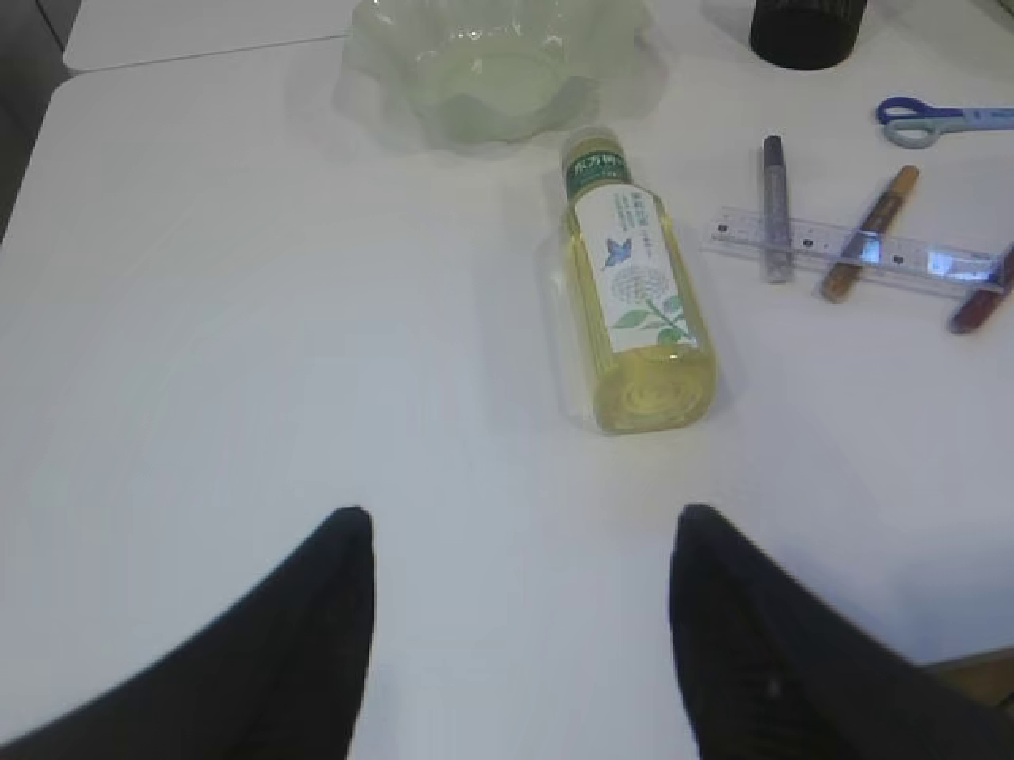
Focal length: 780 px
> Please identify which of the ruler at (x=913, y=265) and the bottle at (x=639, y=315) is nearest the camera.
the bottle
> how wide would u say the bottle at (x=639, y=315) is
around 5.9 cm
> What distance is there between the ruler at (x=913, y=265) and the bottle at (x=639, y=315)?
around 19.0 cm
